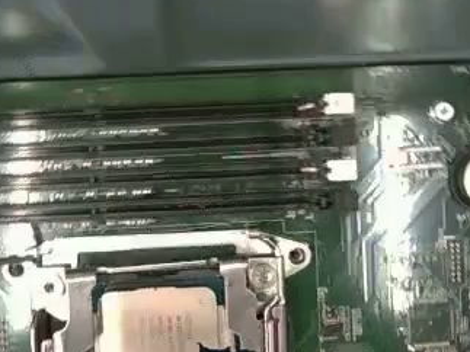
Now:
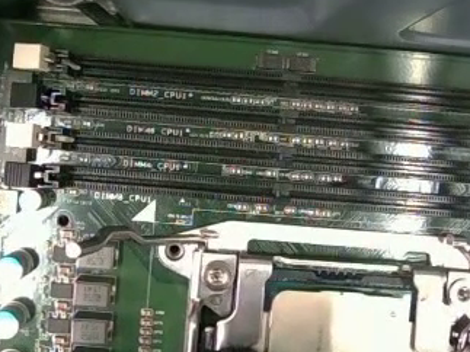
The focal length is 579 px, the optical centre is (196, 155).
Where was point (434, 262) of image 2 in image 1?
[238, 252]
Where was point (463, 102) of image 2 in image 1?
[246, 112]
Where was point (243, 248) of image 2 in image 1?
[74, 260]
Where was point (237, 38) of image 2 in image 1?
[47, 83]
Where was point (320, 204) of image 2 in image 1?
[135, 214]
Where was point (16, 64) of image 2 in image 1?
out of view
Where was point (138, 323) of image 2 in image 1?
out of view
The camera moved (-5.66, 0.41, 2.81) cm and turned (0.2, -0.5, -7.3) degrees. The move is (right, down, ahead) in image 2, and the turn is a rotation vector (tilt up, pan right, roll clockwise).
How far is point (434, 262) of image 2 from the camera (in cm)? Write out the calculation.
In image 1: (238, 252)
Lens distortion: small
Corrected for the turn = (238, 252) rotated by (-0.2, 0.5, 7.3) degrees = (230, 259)
Disparity in x = 230 - 434 = -204 px
Pixels from centre = 230 - 196 = 34 px
Depth = (focal length * move right - pixels from centre * move ahead) / disparity = (579 * (-5.66) - 34 * 2.81) / (-204) = (-3277.14 - 95.54) / (-204) = -3372.68 / (-204) = 16.5 cm
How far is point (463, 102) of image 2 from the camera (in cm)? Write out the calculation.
In image 1: (246, 112)
Lens distortion: small
Corrected for the turn = (246, 112) rotated by (-0.2, 0.5, 7.3) degrees = (256, 121)
Disparity in x = 256 - 463 = -207 px
Pixels from centre = 256 - 196 = 60 px
Depth = (focal length * move right - pixels from centre * move ahead) / disparity = (579 * (-5.66) - 60 * 2.81) / (-207) = (-3277.14 - 168.6) / (-207) = -3445.74 / (-207) = 16.6 cm
